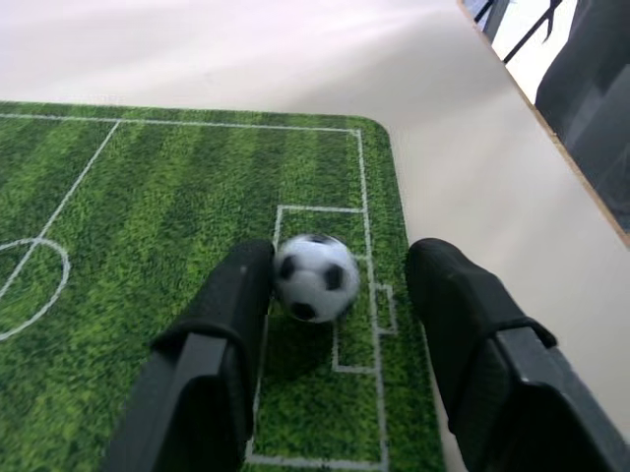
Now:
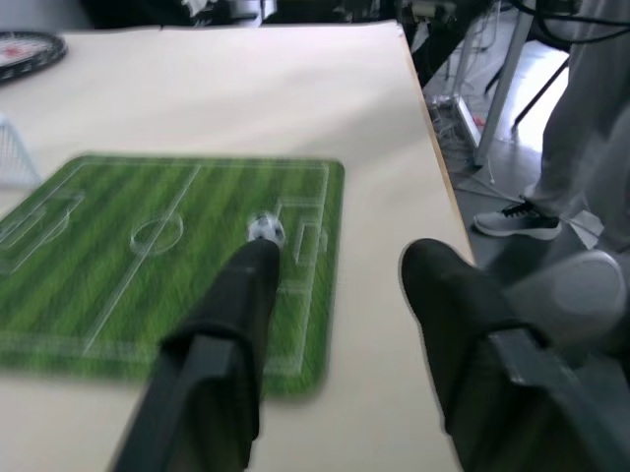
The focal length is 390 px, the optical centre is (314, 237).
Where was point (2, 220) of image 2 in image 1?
out of view
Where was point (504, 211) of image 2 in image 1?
hidden
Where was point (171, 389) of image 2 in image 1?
on the gripper
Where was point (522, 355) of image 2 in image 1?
on the gripper
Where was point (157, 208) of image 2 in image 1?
[18, 214]
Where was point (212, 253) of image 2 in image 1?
[130, 338]
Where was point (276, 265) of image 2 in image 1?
on the gripper
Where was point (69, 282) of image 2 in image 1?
out of view
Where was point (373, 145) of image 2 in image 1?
[427, 92]
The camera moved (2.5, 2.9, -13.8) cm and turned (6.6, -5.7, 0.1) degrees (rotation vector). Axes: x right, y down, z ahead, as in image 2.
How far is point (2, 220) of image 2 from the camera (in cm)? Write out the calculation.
Same point in image 1: out of view, so can't triangulate
Depth ≈ 28.0 cm
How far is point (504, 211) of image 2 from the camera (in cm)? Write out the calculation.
Same point in image 1: hidden, so can't triangulate
Depth ≈ 121.0 cm
